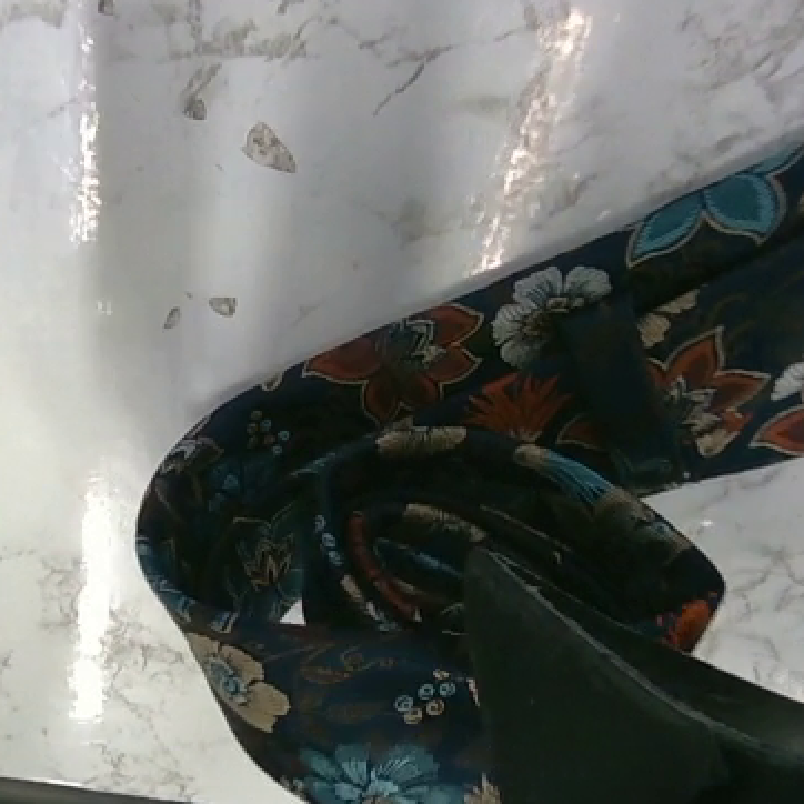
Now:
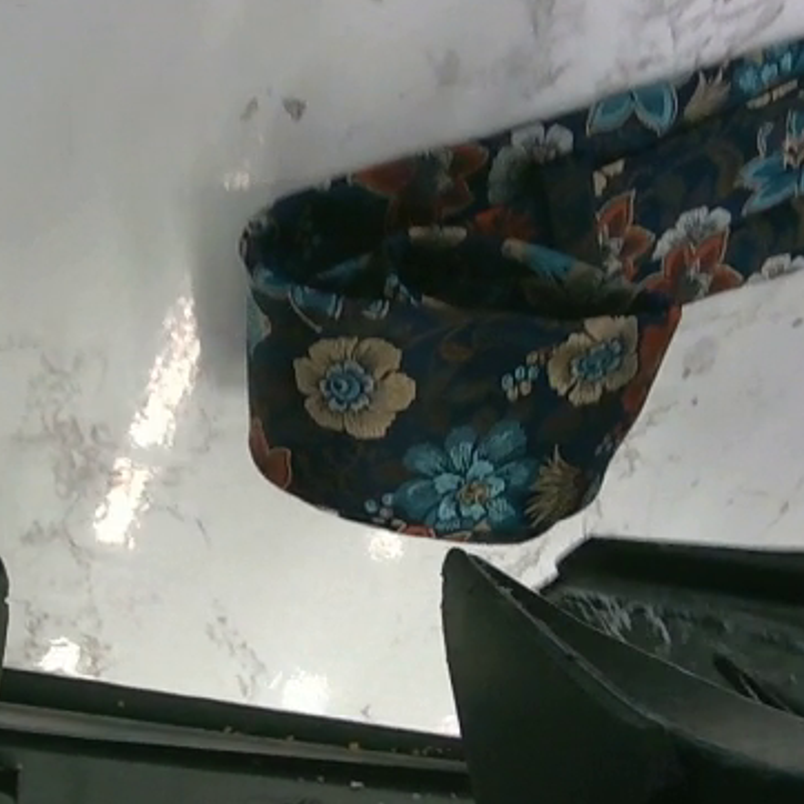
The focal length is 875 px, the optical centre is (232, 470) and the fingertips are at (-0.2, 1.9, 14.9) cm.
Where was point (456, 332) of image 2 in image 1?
[318, 655]
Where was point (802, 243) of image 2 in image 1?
out of view
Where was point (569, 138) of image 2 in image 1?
[603, 277]
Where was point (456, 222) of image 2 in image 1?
[455, 410]
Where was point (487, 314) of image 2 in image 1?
[357, 639]
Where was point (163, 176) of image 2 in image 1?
[97, 395]
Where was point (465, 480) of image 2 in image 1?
[367, 794]
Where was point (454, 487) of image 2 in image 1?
[356, 798]
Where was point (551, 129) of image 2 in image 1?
[573, 271]
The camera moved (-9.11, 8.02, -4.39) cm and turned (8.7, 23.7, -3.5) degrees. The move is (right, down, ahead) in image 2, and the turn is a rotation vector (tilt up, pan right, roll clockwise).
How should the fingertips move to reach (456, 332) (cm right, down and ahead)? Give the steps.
Match in image 1: (318, 655)
Lens distortion: small
Without the rotation = (318, 655) rotated by (-8.7, -23.7, 3.5) degrees = (-77, 809)
Parallax in x = -77 - 456 = -533 px
Pixels from centre = -77 - 232 = -309 px
Depth = (focal length × move right - pixels from centre × move ahead) / parallax = (875 × (-9.11) - (-309) × (-4.39)) / (-533) = (-7971.25 - 1356.51) / (-533) = -9327.76 / (-533) = 17.5 cm
Right of the camera = (x - centre x) × depth / focal length = (456 - 232) × 17.5 / 875 = 4.5 cm
Down from the camera = (y - centre y) × depth / focal length = (332 - 470) × 17.5 / 875 = -2.8 cm
From the fingertips = (right, down, depth) - fingertips = (4.5, -2.8, 17.5) - (-0.2, 1.9, 14.9) = (4.7, -4.7, 2.6) cm
Between the fingers? no
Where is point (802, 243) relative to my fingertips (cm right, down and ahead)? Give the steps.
Match in image 1: out of view, so can't triangulate
Estimated depth ≈ 26.2 cm
Right of the camera ≈ 17.3 cm
Down from the camera ≈ -6.9 cm
From the fingertips = (right, down, depth) - fingertips = (17.3, -6.9, 26.2) - (-0.2, 1.9, 14.9) = (17.5, -8.8, 11.3) cm
Between the fingers? no
